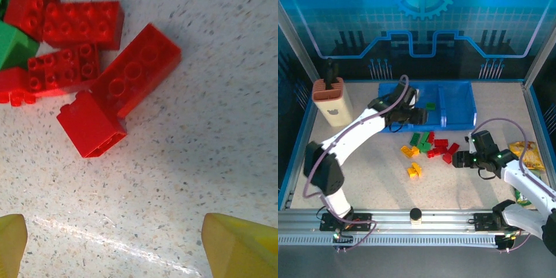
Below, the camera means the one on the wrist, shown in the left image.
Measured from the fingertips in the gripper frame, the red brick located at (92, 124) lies 0.014 meters left, 0.012 meters up and 0.080 meters forward.
